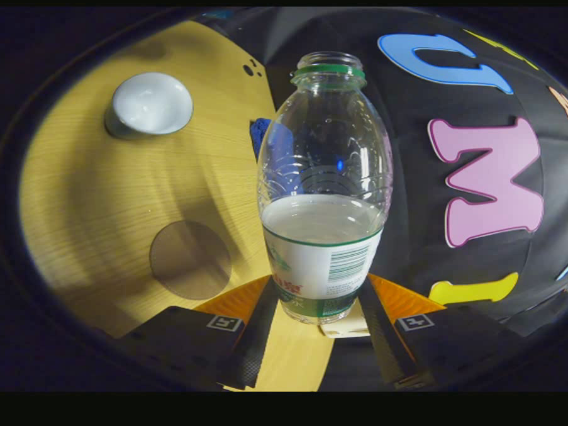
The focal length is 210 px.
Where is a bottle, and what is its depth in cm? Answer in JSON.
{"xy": [324, 154], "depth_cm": 7.7}
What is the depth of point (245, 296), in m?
0.114
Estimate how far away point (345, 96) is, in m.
0.075
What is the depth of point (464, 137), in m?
0.426
